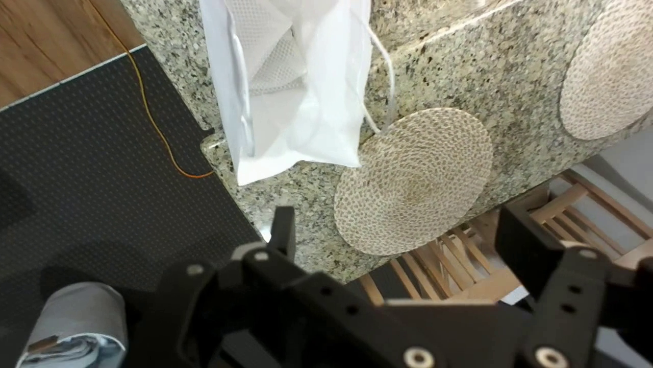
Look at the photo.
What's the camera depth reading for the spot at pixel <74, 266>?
Roughly 164 cm.
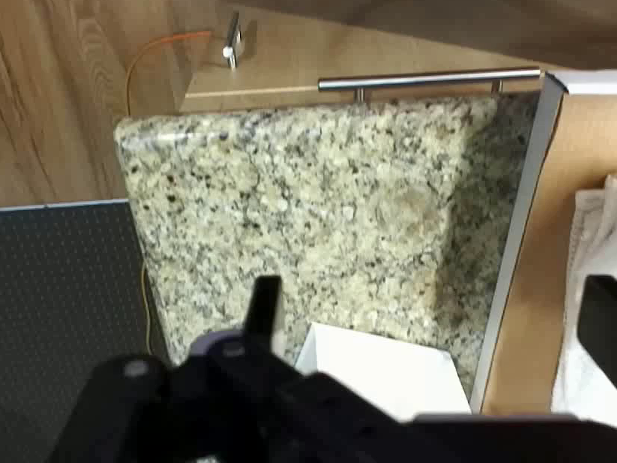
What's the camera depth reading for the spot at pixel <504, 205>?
Roughly 46 cm.
